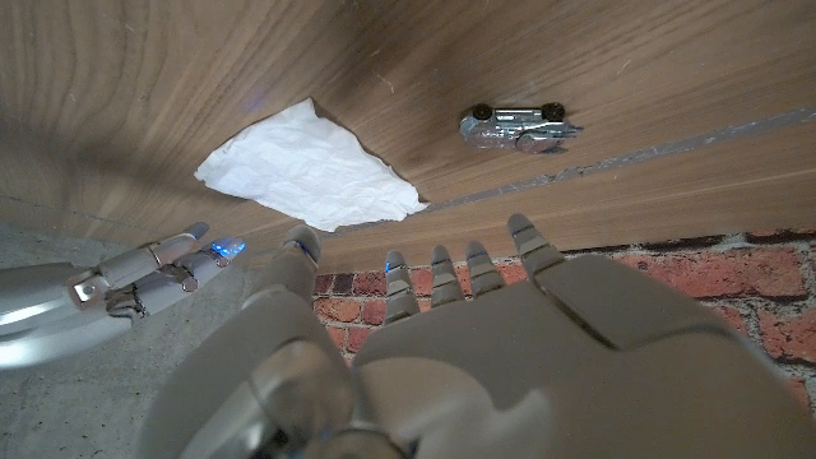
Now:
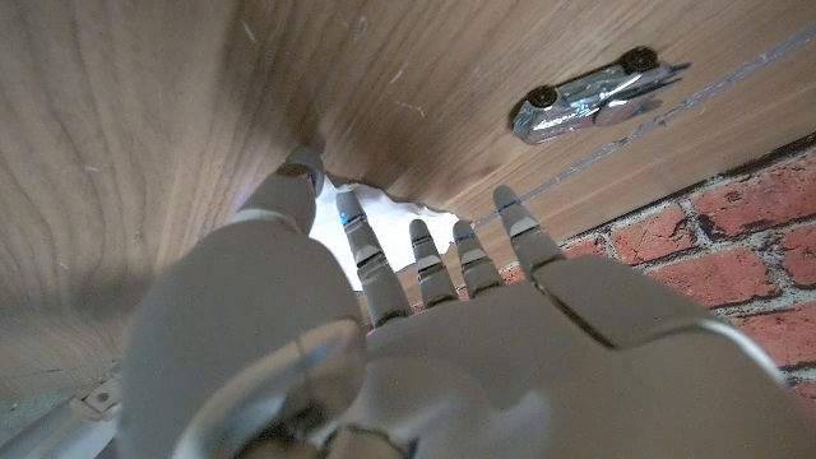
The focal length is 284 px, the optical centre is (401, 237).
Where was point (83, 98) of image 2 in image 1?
out of view
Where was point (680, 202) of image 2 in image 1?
[605, 256]
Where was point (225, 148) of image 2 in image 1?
[236, 54]
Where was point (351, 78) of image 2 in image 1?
[341, 40]
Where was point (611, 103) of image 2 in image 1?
[527, 135]
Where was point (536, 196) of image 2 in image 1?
[482, 200]
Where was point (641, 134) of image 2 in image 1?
[567, 177]
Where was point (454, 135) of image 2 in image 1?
[416, 117]
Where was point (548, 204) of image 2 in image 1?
[494, 213]
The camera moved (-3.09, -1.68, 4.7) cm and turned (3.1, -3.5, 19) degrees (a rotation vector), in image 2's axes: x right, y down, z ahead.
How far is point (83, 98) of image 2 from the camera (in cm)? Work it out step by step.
In image 1: out of view, so can't triangulate
Estimated depth: about 9.2 cm
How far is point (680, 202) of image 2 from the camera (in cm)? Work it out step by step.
In image 1: (605, 256)
Lens distortion: small
With the camera's turn undone = (605, 256) rotated by (-3.1, 3.5, -19) degrees = (629, 199)
Disparity in x = 629 - 680 = -51 px
Pixels from centre = 629 - 401 = 228 px
Depth = (focal length * move right - pixels from centre * move ahead) / disparity = (284 * (-3.09) - 228 * 4.7) / (-51) = (-877.56 - 1071.6) / (-51) = -1949.16 / (-51) = 38.2 cm
